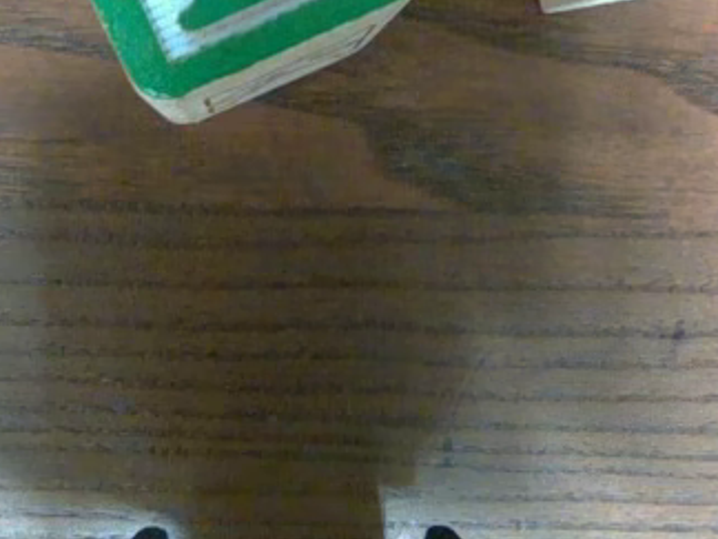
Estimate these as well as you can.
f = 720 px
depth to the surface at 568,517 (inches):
4
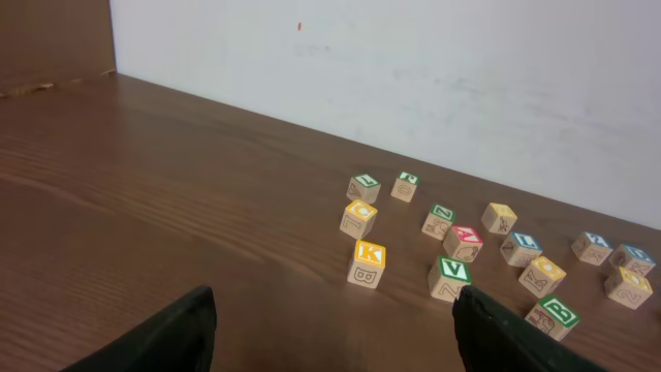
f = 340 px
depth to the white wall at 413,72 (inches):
22
